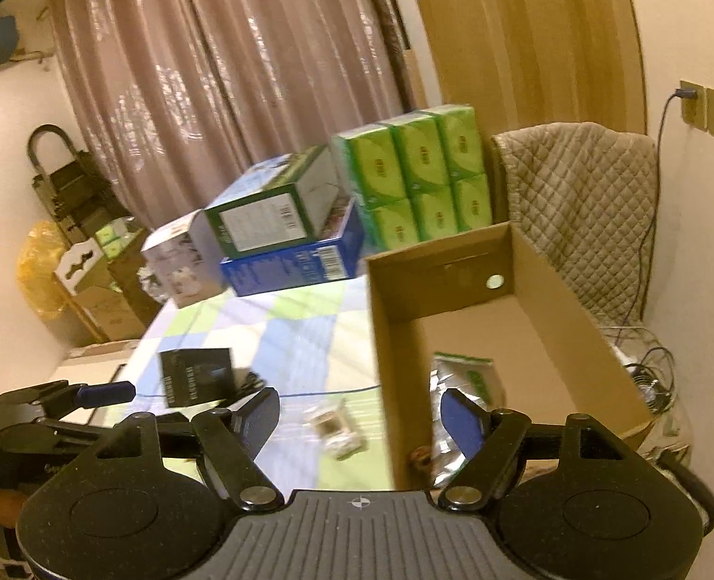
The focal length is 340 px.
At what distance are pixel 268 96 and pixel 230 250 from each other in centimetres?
109.4

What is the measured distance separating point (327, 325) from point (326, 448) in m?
0.23

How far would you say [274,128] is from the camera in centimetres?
150.9

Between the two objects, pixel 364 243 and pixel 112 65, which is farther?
pixel 112 65

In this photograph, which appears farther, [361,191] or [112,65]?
[112,65]

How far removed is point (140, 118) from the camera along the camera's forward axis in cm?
144.5

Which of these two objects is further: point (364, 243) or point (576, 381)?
point (364, 243)

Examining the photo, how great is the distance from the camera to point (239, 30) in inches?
47.16

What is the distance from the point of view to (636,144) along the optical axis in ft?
1.77

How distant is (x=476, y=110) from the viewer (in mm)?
622

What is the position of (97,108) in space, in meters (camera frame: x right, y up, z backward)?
(-1.499, 1.085, -1.405)

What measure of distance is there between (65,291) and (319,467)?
1596 millimetres

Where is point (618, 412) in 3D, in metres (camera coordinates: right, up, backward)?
(0.233, -0.104, -0.233)

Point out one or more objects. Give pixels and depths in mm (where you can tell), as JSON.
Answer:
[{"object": "cardboard box", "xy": [385, 343]}, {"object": "silver foil pouch", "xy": [458, 373], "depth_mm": 389}]

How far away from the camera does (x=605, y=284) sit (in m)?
0.71

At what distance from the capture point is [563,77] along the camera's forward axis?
539mm

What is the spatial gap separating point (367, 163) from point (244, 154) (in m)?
1.20

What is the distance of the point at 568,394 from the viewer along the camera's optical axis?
356mm
